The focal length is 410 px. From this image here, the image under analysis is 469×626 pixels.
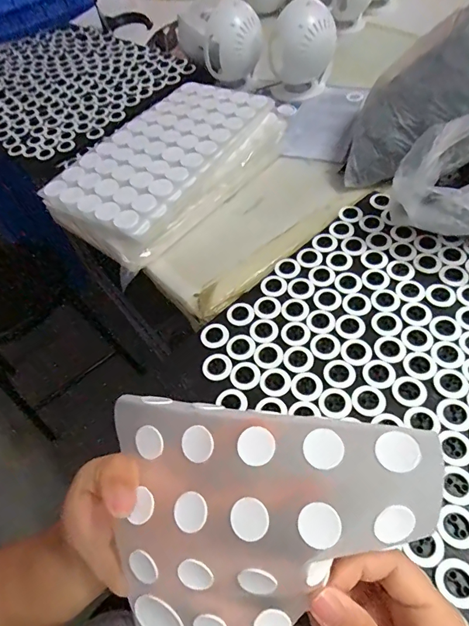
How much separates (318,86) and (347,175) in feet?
0.85

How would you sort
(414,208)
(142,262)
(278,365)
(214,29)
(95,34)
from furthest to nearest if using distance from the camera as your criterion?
(95,34) → (214,29) → (142,262) → (414,208) → (278,365)

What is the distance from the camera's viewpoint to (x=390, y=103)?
48.3 cm

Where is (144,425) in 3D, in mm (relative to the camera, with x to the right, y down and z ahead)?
(-49, 61, 222)

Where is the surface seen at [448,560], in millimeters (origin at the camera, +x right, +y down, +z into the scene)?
(149, 173, 287)

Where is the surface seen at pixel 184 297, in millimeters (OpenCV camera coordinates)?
(-56, -17, 458)

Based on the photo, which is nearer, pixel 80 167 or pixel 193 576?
pixel 193 576

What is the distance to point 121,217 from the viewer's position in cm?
46.6

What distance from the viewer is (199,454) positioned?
0.669 ft

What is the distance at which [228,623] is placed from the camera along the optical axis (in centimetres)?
19.9

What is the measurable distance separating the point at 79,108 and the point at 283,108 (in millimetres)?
338

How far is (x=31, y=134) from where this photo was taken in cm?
65.4

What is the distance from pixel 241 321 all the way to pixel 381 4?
822mm

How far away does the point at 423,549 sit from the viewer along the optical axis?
0.29m

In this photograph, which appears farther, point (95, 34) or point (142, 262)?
point (95, 34)

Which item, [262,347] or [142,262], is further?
[142,262]

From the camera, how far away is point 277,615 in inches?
7.64

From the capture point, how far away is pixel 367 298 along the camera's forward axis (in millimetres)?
424

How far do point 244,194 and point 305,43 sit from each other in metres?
0.25

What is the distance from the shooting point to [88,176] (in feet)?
1.66

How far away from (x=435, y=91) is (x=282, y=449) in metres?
0.45

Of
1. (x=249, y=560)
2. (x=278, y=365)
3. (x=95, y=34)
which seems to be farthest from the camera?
(x=95, y=34)

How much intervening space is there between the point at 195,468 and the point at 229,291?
0.27 m
